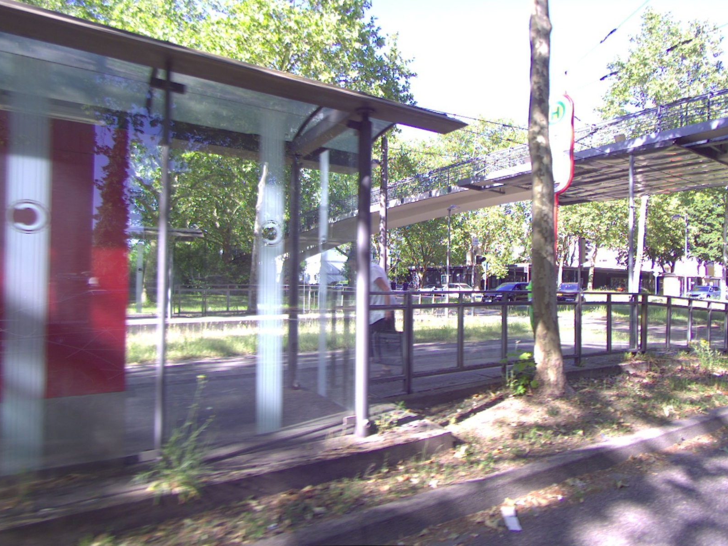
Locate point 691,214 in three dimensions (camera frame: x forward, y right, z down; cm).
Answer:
(6076, 4488, -763)

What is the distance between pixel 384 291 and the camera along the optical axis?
16.9 feet

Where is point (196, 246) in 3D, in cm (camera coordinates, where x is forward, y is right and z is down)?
(4572, -1697, -256)

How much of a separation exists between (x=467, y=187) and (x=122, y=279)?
19.3m

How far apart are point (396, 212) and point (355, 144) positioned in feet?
73.7

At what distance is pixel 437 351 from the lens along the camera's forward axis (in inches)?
257

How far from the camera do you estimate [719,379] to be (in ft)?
18.7

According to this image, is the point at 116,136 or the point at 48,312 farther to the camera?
the point at 116,136

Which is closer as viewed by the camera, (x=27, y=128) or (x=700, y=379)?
(x=27, y=128)

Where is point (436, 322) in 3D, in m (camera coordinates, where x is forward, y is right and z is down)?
(13.90, 2.25, 1.49)

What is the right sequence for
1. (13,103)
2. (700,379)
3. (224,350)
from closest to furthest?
(13,103), (700,379), (224,350)

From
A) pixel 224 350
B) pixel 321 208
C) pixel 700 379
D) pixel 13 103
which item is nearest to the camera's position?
pixel 13 103

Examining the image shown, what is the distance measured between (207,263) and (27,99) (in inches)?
1412

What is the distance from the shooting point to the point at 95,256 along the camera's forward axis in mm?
2624

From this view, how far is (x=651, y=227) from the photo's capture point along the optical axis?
51.8 m

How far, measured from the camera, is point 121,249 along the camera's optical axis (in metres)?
2.56

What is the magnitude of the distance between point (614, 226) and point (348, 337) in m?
56.4

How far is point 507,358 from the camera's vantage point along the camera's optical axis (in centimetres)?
526

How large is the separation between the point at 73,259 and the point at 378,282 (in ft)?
10.3

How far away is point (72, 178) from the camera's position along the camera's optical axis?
2571 millimetres

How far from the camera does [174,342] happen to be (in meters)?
8.60

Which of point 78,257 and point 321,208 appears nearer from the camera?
point 78,257

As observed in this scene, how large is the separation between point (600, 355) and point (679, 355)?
118cm
